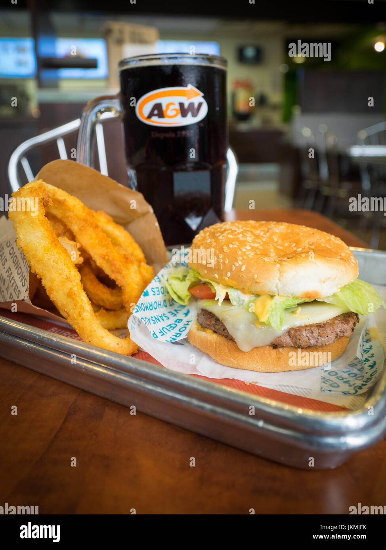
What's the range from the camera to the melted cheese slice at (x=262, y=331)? ~36.8 centimeters
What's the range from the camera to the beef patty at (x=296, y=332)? ~37.1 centimeters
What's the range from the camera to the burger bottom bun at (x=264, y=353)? ~36.1 centimeters
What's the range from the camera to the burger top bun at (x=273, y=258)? ~37.8 centimeters
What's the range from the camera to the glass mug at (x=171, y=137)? ~44.5 centimeters
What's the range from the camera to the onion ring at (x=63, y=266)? ~33.8 centimeters
